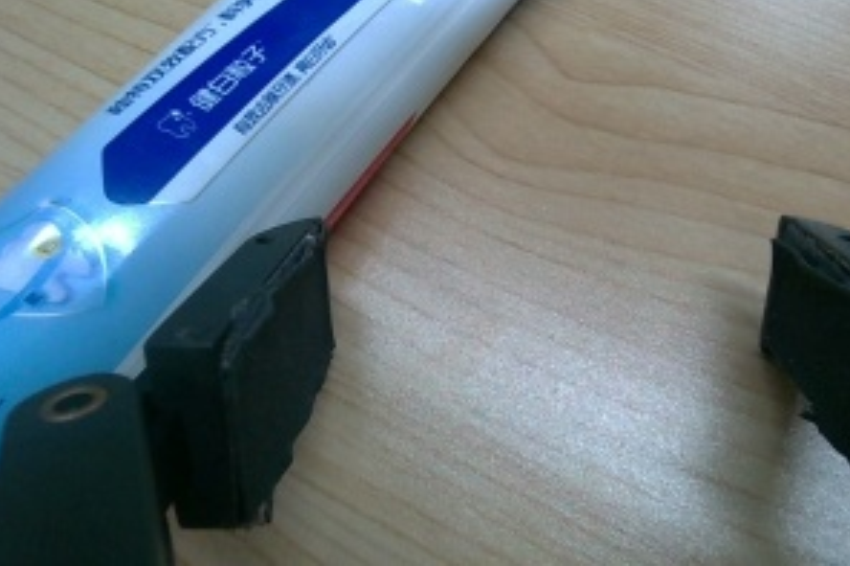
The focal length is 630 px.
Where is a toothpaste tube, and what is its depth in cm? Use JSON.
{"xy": [236, 142], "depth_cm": 9.2}
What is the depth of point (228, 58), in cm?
9.8
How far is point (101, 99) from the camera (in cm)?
13.3
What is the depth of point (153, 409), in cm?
6.0
